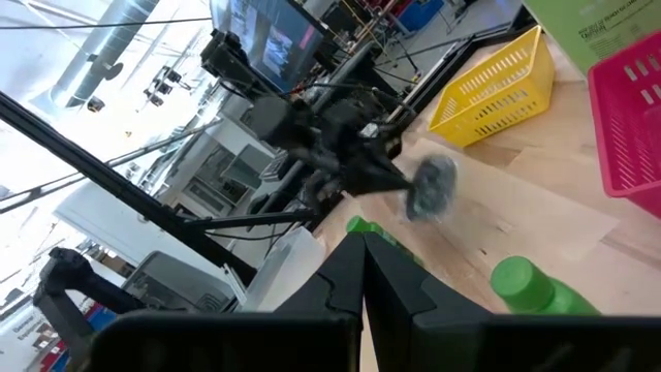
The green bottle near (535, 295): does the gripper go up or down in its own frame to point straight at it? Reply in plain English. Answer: To aim directly at the green bottle near (535, 295), the end effector must shift, in its own frame, down.
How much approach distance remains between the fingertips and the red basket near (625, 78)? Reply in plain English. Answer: Along where the gripper points, the separation between its tips and the red basket near (625, 78) is 188 mm.
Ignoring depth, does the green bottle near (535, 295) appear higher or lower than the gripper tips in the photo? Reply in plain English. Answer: In the photo, the green bottle near (535, 295) appears lower than the gripper tips.
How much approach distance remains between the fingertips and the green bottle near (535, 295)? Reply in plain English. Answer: Along where the gripper points, the separation between its tips and the green bottle near (535, 295) is 30 mm.
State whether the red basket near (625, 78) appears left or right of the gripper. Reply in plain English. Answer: For alignment with the red basket near (625, 78), the direction of travel is right.
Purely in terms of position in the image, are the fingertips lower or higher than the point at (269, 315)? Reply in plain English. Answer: The fingertips are higher in the image.
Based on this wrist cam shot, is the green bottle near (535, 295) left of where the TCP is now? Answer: no
